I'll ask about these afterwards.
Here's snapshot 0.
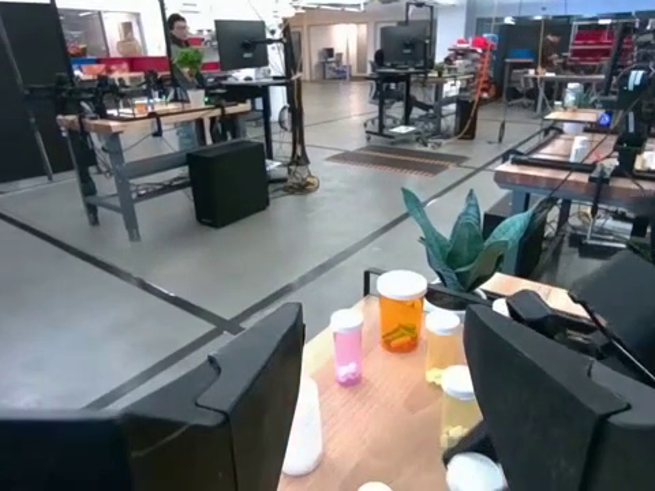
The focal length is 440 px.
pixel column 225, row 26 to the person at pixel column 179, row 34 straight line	41 cm
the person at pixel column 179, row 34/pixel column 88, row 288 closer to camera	Pixel column 88, row 288
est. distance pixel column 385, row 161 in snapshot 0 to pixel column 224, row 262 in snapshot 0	285 cm
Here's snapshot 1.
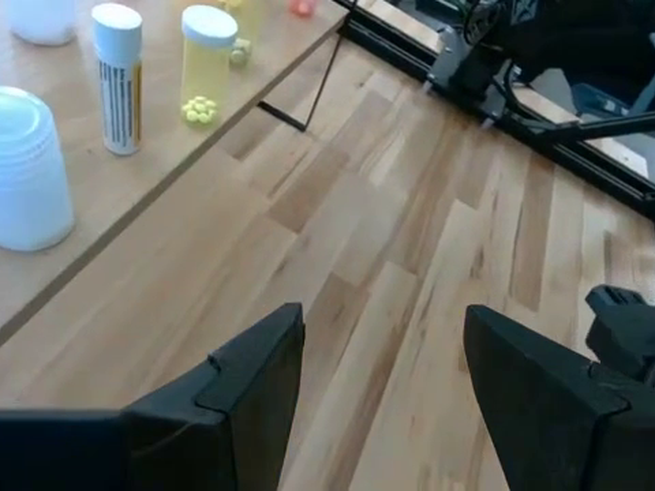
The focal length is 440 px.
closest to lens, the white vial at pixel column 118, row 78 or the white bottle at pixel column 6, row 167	The white bottle
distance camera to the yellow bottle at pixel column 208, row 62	24 cm
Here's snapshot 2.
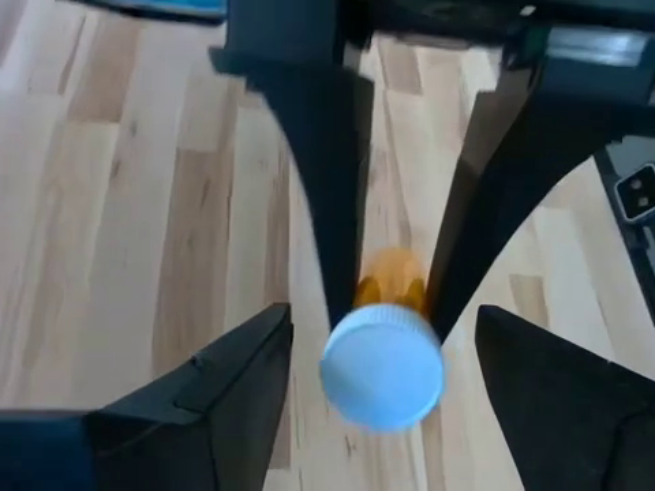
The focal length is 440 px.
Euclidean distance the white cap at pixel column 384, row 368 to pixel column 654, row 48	9 cm
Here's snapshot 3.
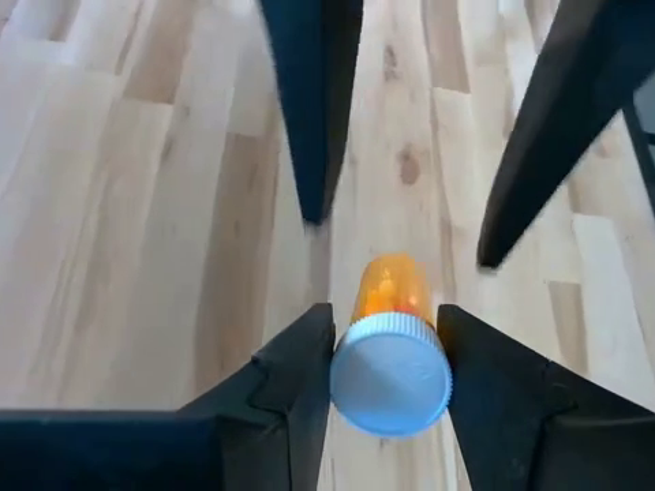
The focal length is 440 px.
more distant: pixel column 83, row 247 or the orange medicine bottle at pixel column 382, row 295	Pixel column 83, row 247
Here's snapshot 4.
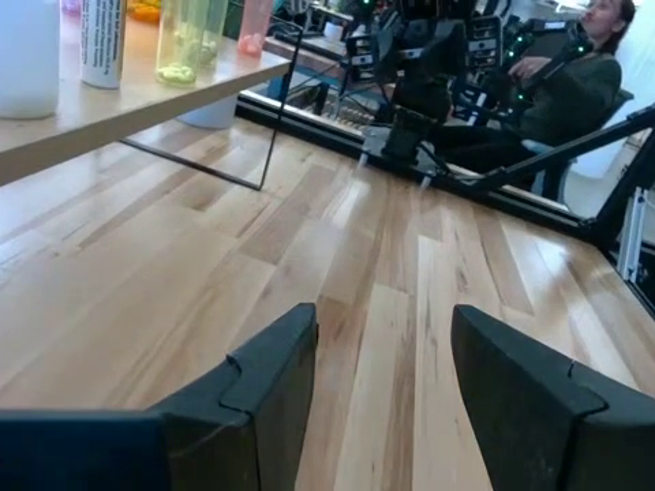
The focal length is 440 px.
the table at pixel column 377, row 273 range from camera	44 cm
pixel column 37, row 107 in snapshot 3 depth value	34 cm
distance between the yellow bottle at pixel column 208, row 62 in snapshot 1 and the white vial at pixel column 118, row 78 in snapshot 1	6 cm
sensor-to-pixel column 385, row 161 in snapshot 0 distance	518 cm
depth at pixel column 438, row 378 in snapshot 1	39 cm
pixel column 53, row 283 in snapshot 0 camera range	273 cm
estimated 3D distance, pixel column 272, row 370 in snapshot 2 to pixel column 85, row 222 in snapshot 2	28 cm
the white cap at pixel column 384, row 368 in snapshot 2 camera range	9 cm
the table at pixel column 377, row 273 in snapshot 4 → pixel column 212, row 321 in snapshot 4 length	18 cm
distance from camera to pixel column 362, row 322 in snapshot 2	9 cm
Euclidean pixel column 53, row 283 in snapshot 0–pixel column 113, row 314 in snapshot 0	63 cm
